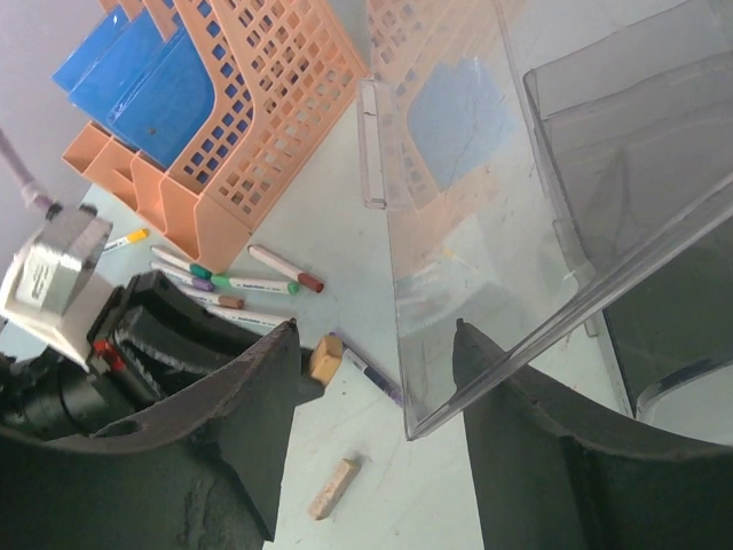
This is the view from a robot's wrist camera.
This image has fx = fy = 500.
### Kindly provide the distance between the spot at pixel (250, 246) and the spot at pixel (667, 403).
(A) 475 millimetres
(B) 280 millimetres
(A)

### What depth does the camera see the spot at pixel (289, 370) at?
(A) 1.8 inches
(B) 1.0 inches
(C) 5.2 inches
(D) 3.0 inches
(C)

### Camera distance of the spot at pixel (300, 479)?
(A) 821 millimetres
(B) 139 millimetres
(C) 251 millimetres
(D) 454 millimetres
(D)

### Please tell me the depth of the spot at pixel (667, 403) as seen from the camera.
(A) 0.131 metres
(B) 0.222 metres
(B)

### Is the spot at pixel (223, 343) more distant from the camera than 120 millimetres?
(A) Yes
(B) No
(A)

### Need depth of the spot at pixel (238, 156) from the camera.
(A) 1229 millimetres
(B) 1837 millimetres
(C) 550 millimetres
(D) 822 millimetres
(C)

